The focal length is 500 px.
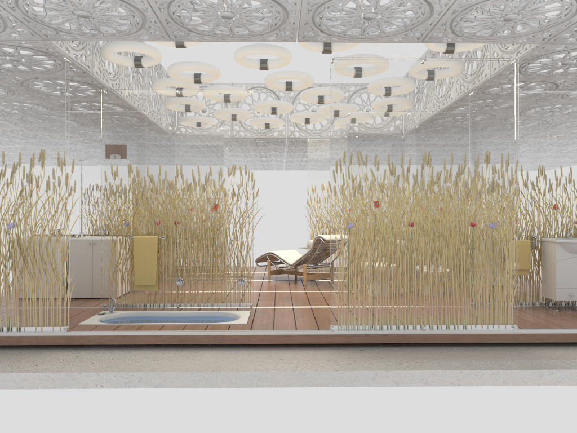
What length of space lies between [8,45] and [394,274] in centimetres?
442

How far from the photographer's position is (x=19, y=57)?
4.69 metres

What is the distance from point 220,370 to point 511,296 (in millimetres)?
2820

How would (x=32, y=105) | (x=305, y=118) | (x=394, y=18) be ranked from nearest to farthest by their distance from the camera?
(x=394, y=18) → (x=32, y=105) → (x=305, y=118)

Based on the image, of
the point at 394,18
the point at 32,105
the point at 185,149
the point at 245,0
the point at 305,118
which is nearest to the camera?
the point at 245,0

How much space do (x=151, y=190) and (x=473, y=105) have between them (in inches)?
145

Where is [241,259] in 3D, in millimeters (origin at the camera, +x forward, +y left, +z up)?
(5978, 563, -516)

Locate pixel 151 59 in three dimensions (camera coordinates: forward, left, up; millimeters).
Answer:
(6192, 1693, 1944)

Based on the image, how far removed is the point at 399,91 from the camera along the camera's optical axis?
4.76 metres

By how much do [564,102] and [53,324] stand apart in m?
6.21

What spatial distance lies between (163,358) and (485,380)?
275 cm

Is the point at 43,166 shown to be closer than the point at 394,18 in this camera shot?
No

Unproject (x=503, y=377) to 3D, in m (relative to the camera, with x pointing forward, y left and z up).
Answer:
(4.10, -1.76, -1.32)

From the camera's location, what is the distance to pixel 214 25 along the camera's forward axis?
4.45m

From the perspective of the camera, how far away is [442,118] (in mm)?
4769

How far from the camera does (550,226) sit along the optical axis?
6.05m

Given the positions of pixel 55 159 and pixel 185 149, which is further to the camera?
pixel 185 149

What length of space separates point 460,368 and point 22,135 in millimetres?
4446

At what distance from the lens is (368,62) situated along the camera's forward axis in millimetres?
4756

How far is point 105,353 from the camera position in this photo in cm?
460

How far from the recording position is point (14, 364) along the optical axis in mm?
4253

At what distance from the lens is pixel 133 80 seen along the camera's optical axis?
778 cm
